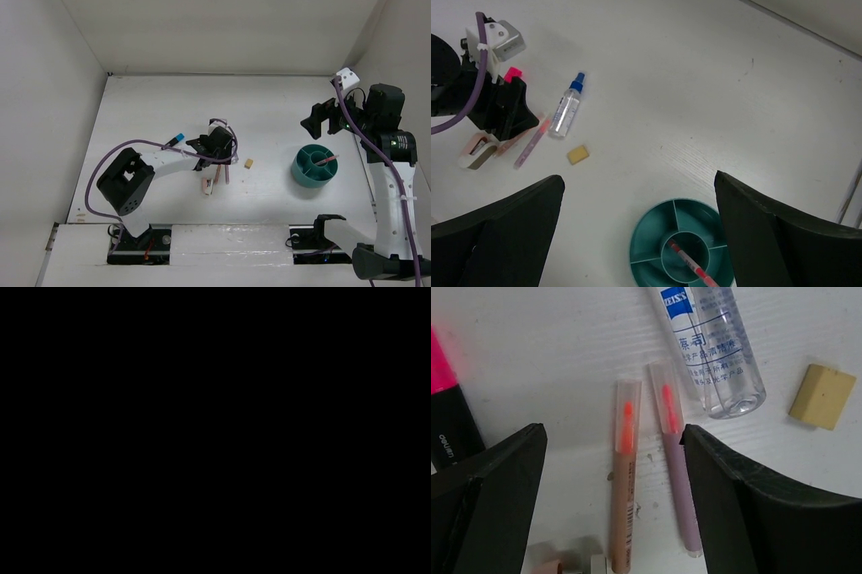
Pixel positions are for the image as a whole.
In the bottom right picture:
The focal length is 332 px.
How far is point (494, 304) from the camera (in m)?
0.161
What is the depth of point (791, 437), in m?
0.194
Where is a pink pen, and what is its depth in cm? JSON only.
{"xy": [680, 492], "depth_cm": 19.0}
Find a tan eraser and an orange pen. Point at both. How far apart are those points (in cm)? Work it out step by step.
Tan eraser: at (822, 395), depth ≈ 17.8 cm
Orange pen: at (623, 524), depth ≈ 18.7 cm
Gap across the image ≈ 13.0 cm
Depth gap = 18.7 − 17.8 = 0.9 cm
Total distance = √(gap across the image² + depth gap²) = √(13.0² + 0.9²) = 13.0 cm
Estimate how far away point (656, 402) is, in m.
0.180
